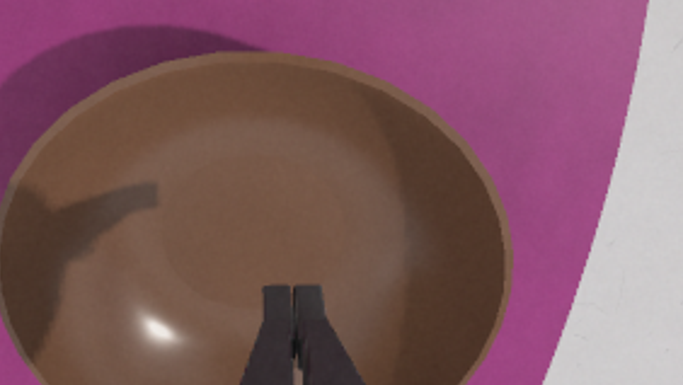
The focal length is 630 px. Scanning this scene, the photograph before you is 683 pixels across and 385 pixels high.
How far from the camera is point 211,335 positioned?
27.4 cm

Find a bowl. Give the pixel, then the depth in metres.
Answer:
(228, 214), 0.249 metres

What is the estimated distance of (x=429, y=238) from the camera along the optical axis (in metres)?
0.246

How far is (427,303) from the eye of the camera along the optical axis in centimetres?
25.6

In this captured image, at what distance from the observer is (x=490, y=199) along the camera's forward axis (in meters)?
0.201

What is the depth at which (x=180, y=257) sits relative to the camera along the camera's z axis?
0.257 metres

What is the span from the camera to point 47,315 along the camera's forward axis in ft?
0.735

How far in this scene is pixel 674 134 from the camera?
0.861 ft
